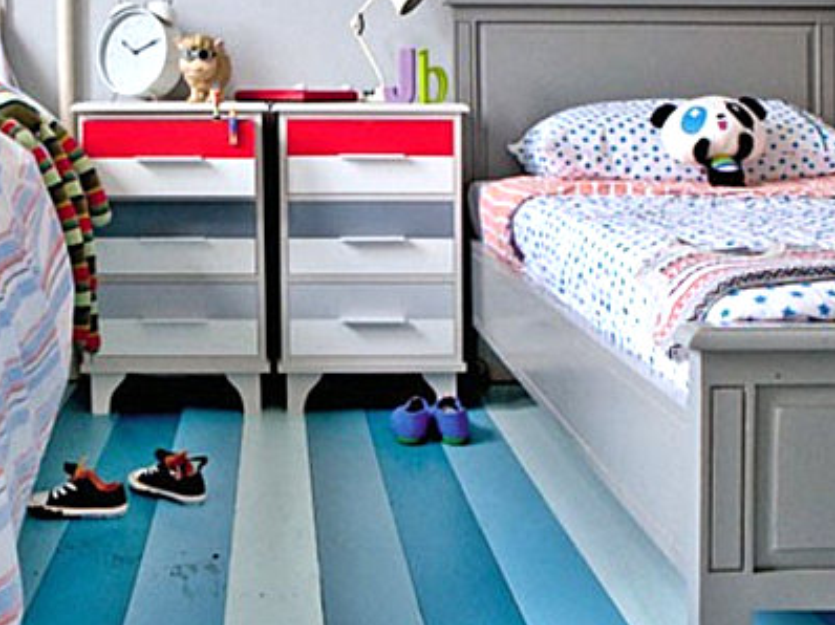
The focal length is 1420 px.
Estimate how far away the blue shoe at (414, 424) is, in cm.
284.0
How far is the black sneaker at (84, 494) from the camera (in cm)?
234.4
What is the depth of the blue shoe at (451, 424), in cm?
282.4
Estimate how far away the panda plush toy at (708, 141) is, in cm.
300.8
